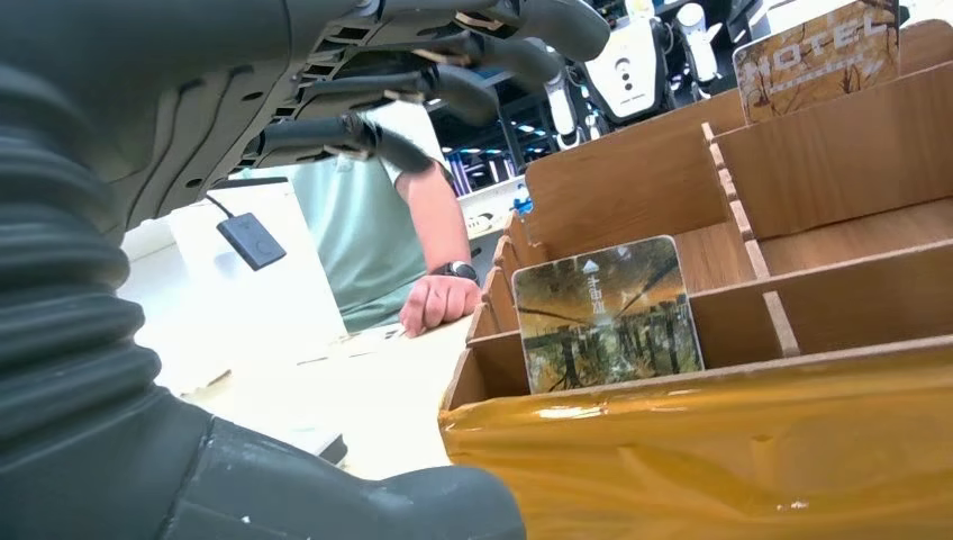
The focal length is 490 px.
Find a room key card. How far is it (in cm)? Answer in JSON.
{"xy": [608, 316], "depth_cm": 15.2}
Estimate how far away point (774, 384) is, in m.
0.112
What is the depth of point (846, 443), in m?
0.109
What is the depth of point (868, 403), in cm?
10.5
